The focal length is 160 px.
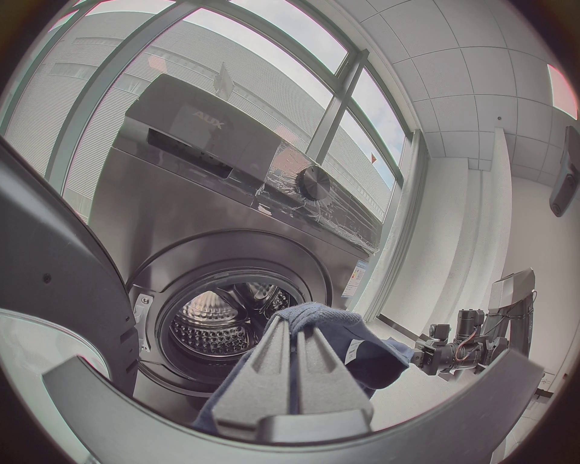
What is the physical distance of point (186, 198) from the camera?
0.577 feet

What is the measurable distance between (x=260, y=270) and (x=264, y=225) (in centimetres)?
7.7

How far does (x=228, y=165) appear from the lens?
0.185 m

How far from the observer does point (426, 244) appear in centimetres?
177.6

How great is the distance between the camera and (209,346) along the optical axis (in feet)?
1.160

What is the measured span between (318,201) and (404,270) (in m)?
2.370

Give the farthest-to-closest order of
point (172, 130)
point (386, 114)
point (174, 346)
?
point (386, 114), point (174, 346), point (172, 130)

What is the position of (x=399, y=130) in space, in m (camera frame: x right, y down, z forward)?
(1.564, -1.446, 1.695)

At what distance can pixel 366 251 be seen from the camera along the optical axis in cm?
39.4

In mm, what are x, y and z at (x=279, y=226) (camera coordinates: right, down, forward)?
(-16, -8, 251)

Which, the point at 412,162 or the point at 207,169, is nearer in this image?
the point at 207,169

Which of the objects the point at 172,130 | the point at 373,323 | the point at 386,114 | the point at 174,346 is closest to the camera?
the point at 172,130

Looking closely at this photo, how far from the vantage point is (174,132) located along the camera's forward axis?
5.49 inches

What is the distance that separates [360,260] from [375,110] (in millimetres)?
1851

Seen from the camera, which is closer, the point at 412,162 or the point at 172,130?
the point at 172,130

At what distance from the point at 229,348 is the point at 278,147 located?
527mm

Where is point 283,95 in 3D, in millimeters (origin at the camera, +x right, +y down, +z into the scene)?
(-43, -999, 921)

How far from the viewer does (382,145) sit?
4.734 ft

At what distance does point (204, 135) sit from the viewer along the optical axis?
6.32 inches

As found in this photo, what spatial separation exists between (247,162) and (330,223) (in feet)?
0.599

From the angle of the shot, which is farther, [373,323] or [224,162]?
[373,323]

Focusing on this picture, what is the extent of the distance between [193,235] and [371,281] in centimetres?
199.3

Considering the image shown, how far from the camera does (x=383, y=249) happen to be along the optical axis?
1.724 meters
